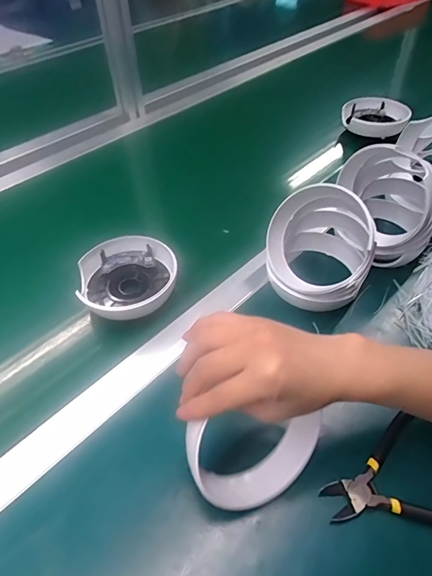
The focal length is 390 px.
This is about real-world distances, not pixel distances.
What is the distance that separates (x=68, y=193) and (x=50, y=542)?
2.778 feet

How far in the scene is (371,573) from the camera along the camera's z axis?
0.283m

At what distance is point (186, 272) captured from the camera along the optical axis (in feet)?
3.544

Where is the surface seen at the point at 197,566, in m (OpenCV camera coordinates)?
(-0.014, 0.210, 0.291)

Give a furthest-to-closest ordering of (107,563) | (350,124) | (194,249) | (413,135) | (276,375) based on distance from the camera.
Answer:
(194,249), (350,124), (413,135), (107,563), (276,375)

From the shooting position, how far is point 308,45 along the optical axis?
1.047 metres

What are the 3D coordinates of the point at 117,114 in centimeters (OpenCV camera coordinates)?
(-20.3, -35.8, 79.8)

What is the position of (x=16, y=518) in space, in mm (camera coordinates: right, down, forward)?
(-162, 187, 315)

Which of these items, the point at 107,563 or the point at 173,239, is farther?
the point at 173,239

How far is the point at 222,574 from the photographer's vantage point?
0.288m

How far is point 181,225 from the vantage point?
102.2cm

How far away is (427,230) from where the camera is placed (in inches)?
17.85

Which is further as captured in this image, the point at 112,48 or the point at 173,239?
the point at 173,239

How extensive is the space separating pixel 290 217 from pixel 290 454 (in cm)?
26.7

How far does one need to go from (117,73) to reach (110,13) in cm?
9.9

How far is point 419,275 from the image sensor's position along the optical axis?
48.1cm

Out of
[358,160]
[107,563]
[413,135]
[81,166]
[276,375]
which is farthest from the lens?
[81,166]

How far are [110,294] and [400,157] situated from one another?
387mm

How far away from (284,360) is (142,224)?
2.809ft

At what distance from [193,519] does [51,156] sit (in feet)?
2.515

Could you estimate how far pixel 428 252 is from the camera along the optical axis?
0.511m

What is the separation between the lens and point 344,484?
1.043 feet
